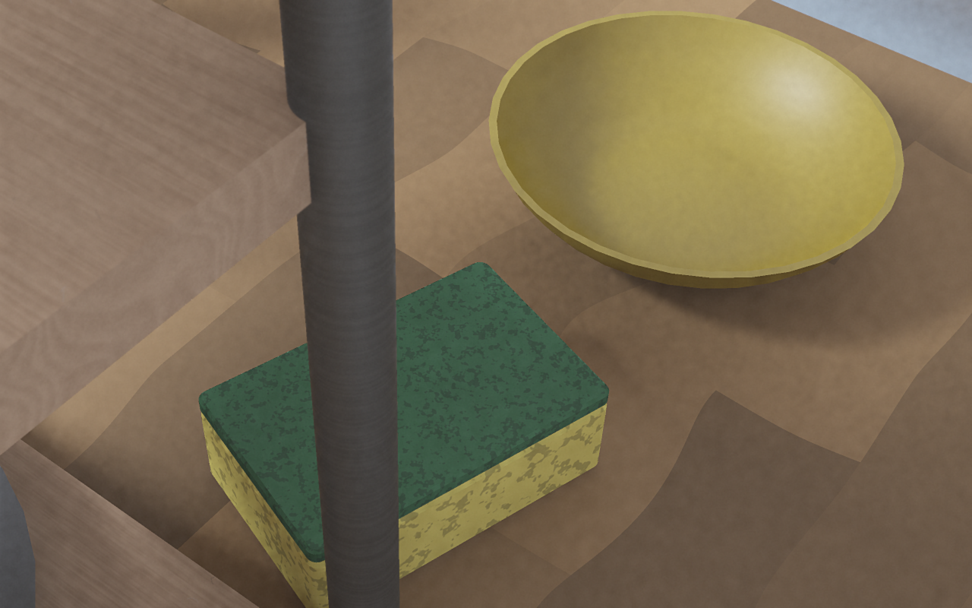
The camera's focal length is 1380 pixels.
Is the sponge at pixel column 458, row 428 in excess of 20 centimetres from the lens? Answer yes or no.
yes

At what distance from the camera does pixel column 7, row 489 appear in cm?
40.0 centimetres

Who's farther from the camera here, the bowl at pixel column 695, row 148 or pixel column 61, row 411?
the bowl at pixel column 695, row 148

